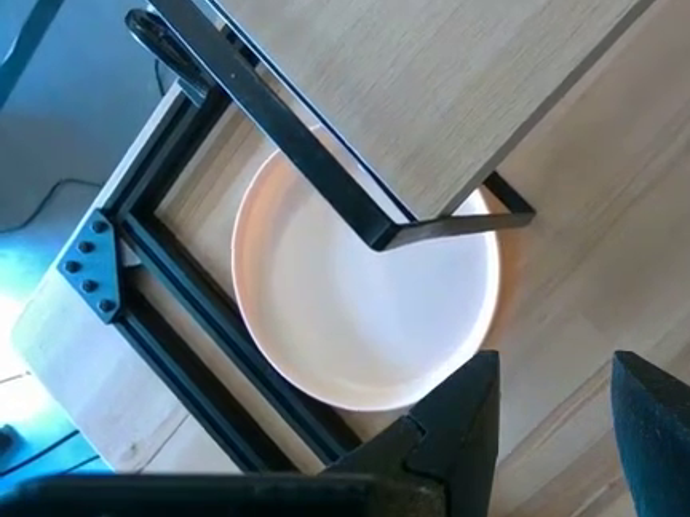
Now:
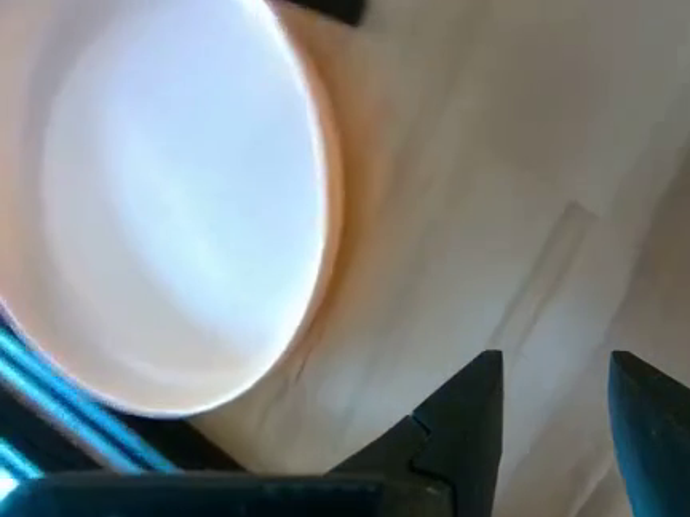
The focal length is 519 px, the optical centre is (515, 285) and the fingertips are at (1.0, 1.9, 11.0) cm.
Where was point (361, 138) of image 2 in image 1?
[512, 278]
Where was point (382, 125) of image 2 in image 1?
[527, 276]
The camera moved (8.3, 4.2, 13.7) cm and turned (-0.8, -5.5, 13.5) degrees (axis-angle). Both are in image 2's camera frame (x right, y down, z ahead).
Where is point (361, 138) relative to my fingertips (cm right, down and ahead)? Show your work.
In image 1: (512, 278)
Lens distortion: small
Corrected for the turn = (512, 278) rotated by (0.8, 5.5, -13.5) degrees = (559, 266)
Parallax in x = 559 - 361 = 198 px
Pixels from centre = 559 - 515 = 44 px
Depth = (focal length · move right - pixels from centre · move ahead) / parallax = (519 · 8.3 - 44 · 13.7) / 198 = (4307.7 - 602.8) / 198 = 3704.9 / 198 = 18.7 cm
Right of the camera = (x - centre x) · depth / focal length = (361 - 515) · 18.7 / 519 = -5.5 cm
Down from the camera = (y - centre y) · depth / focal length = (138 - 285) · 18.7 / 519 = -5.3 cm
Offset = (right, down, depth) - fingertips = (-5.5, -5.3, 18.7) - (1.0, 1.9, 11.0) = (-6.5, -7.2, 7.7) cm
If I closed now, would that point be between the fingertips? no
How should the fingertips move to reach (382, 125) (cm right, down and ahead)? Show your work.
In image 1: (527, 276)
Lens distortion: small
Corrected for the turn = (527, 276) rotated by (0.8, 5.5, -13.5) degrees = (573, 260)
Parallax in x = 573 - 382 = 191 px
Pixels from centre = 573 - 515 = 58 px
Depth = (focal length · move right - pixels from centre · move ahead) / parallax = (519 · 8.3 - 58 · 13.7) / 191 = (4307.7 - 794.6) / 191 = 3513.1 / 191 = 18.4 cm
Right of the camera = (x - centre x) · depth / focal length = (382 - 515) · 18.4 / 519 = -4.7 cm
Down from the camera = (y - centre y) · depth / focal length = (125 - 285) · 18.4 / 519 = -5.7 cm
Offset = (right, down, depth) - fingertips = (-4.7, -5.7, 18.4) - (1.0, 1.9, 11.0) = (-5.7, -7.6, 7.4) cm
If I closed now, would that point be between the fingertips? no
